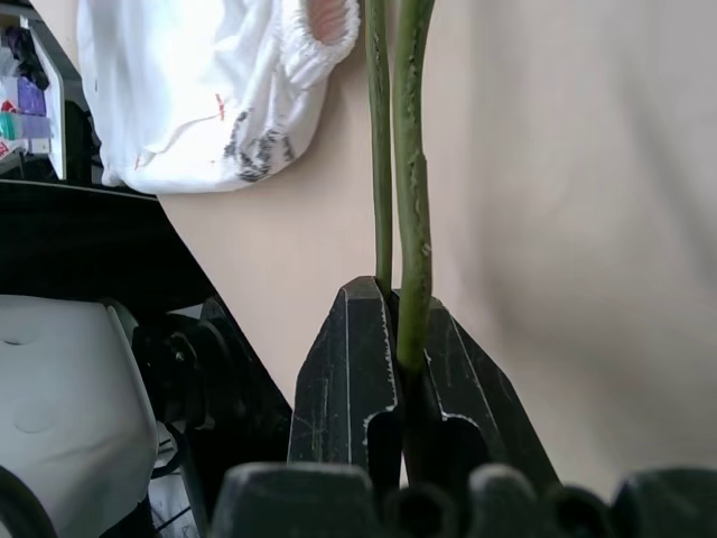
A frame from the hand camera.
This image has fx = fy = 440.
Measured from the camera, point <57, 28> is 389 mm away.
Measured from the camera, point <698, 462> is 87 mm away.
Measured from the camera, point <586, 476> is 102 mm away.
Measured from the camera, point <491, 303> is 115 mm away.
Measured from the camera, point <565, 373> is 103 mm away.
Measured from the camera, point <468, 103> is 110 mm away.
